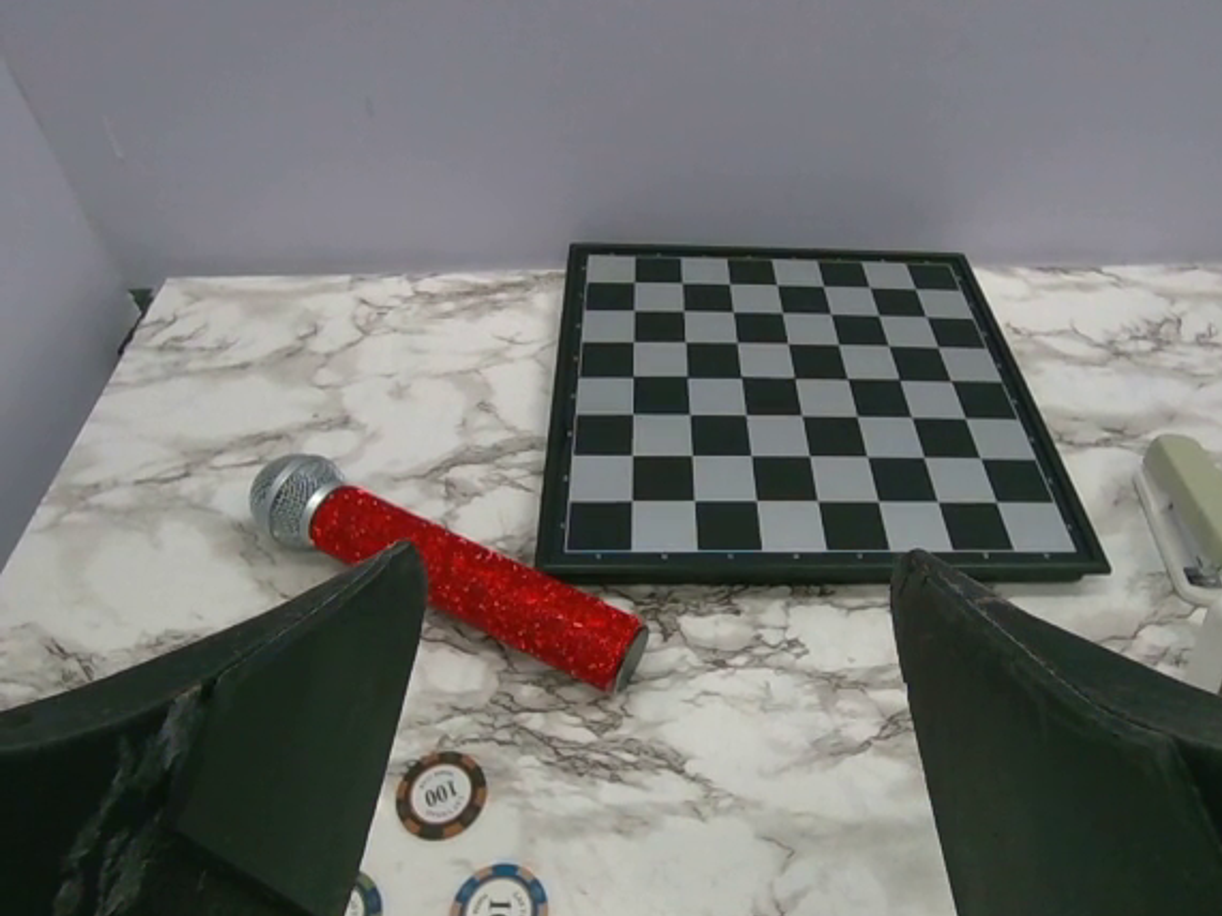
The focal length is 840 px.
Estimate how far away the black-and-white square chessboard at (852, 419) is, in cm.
53.7
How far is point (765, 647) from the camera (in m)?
0.440
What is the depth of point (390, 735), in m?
0.133
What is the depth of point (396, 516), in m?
0.437
